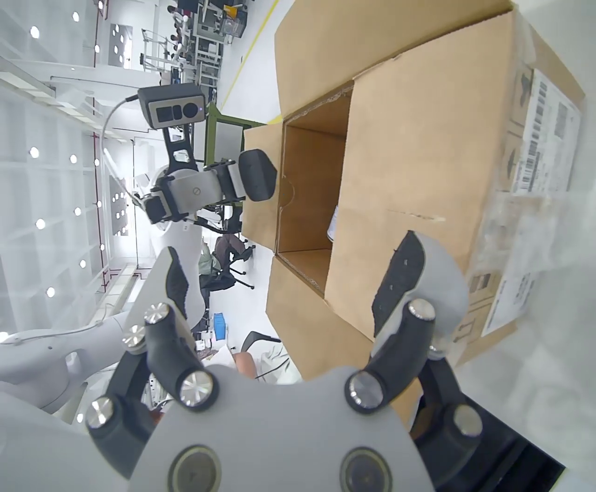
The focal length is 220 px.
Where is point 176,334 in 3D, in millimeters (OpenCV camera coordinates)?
(-37, 33, 73)

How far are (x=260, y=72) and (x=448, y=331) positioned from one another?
11.528ft

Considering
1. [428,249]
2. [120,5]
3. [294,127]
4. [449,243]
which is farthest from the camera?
[120,5]

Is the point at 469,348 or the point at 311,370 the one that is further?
the point at 311,370

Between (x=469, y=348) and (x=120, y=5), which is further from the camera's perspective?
(x=120, y=5)

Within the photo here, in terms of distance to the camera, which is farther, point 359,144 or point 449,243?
point 359,144

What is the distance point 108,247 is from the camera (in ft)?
20.310

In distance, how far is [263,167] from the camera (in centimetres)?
25.2

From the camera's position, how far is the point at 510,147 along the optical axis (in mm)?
113

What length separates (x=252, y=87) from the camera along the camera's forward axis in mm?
3146

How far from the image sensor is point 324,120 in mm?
324

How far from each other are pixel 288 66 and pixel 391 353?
36.3 cm

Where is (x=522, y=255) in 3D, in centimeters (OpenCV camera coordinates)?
(17.4, 1.5, 15.0)

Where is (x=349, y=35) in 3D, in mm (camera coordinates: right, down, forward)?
(58, -186, 195)

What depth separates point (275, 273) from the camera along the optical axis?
15.42 inches

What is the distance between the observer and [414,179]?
6.07 inches

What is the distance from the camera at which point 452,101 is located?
128 mm

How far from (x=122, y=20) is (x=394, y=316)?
764.7 centimetres

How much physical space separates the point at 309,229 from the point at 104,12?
768.5cm

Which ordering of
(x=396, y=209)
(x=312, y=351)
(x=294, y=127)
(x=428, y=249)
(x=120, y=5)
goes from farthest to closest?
(x=120, y=5), (x=294, y=127), (x=312, y=351), (x=396, y=209), (x=428, y=249)

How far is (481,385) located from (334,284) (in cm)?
22.0

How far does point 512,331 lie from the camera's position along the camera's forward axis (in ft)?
0.632

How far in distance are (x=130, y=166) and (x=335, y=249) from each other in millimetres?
7482
